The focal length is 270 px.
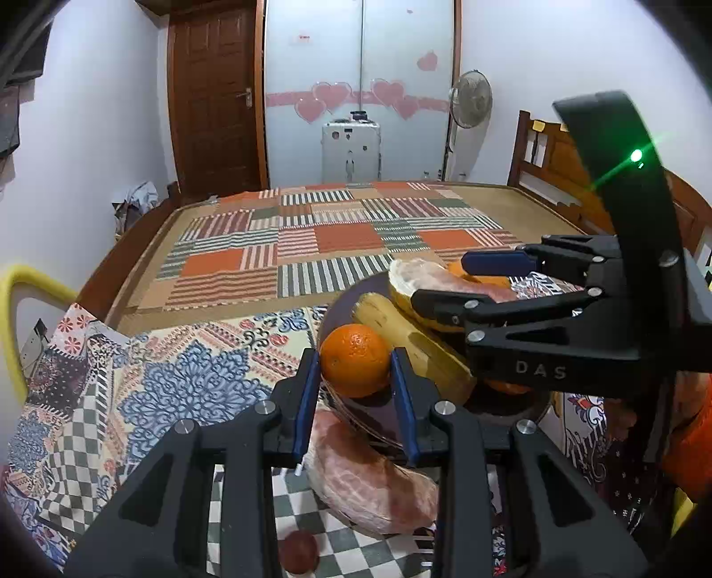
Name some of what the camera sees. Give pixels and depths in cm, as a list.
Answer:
- orange (356,360): 10.9 cm

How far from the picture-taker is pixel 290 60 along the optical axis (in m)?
1.378

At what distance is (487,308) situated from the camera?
4.49 inches

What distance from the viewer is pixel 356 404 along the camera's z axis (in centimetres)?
16.0

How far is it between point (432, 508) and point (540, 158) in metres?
1.702

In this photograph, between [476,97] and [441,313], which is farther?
[476,97]

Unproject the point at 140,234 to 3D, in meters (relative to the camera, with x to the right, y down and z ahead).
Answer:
(-0.724, -0.174, 0.693)

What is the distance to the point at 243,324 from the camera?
0.245m

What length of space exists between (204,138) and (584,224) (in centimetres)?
293.0

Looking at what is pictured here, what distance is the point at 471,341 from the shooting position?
9.7 cm

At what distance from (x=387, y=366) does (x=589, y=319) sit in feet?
0.283

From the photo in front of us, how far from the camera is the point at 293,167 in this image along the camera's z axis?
1.867m

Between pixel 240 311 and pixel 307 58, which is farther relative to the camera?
pixel 307 58

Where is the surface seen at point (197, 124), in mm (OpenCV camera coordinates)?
(-1457, -1486, 1863)

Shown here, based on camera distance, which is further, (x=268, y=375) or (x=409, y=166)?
(x=409, y=166)

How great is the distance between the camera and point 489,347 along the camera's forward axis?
9.1 centimetres

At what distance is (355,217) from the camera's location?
89.9 cm

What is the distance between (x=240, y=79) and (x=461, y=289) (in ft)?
8.664
